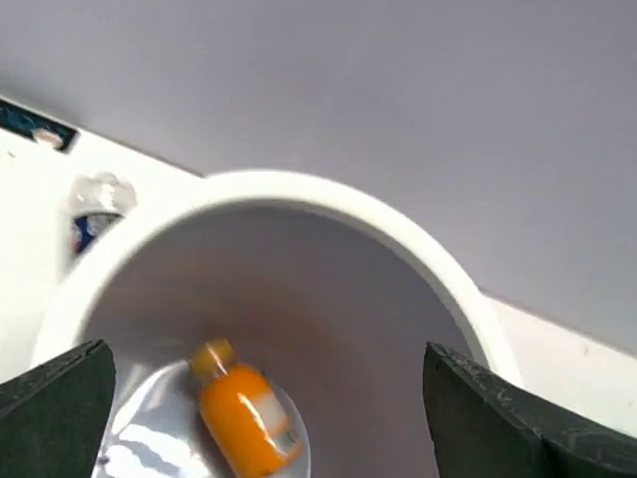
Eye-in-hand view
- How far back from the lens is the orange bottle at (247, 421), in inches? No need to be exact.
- Approximately 17 inches.
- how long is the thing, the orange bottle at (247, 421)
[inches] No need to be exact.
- close to 5 inches
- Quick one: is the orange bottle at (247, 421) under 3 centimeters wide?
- No
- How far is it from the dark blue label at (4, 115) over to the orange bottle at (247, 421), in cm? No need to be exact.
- My estimate is 42 centimeters.
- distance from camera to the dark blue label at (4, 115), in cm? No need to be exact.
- It's roughly 58 centimeters from the lens.
